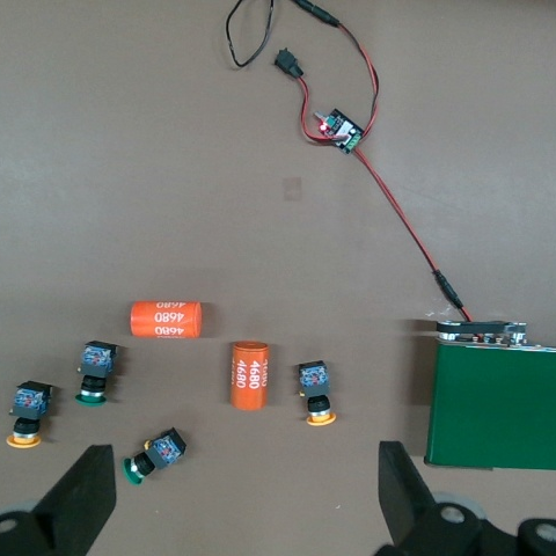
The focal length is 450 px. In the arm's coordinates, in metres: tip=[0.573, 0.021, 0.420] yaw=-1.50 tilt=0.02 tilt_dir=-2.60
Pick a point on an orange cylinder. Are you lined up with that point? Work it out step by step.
Orange cylinder: at (154, 319)
Where the gripper would land: (268, 296)
Error right in the picture ≈ -0.139 m
Error up in the picture ≈ -0.018 m
Picture right, in the arm's axes = (cos(yaw), sin(yaw)) = (cos(-1.50), sin(-1.50)) = (0.071, -0.997)
Picture up, in the arm's axes = (-sin(yaw), cos(yaw)) = (0.997, 0.071)
Move = error right · picture right + error up · picture up = -0.139 · (0.071, -0.997) + (-0.018) · (0.997, 0.071) = (-0.028, 0.137) m
New position = tip + move = (0.573, 0.021) + (-0.028, 0.137) = (0.545, 0.158) m
Length of the move = √((-0.028)² + 0.137²) = 0.140 m
Lined up (within 0.02 m)? 0.140 ≥ 0.02, so no
